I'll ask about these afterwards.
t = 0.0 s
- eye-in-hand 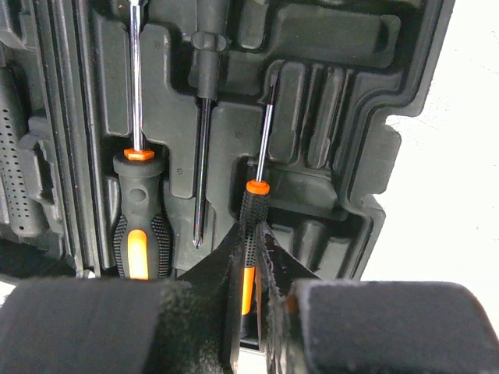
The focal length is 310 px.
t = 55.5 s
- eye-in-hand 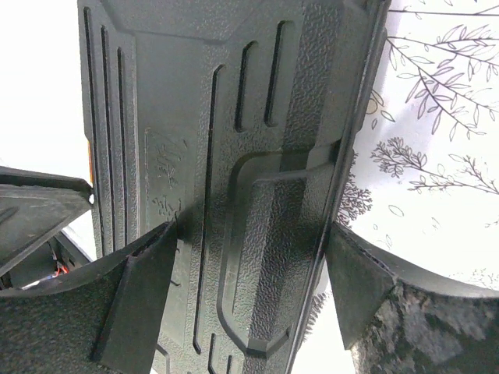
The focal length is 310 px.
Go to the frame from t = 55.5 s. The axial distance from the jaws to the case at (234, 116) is 0.008 m.
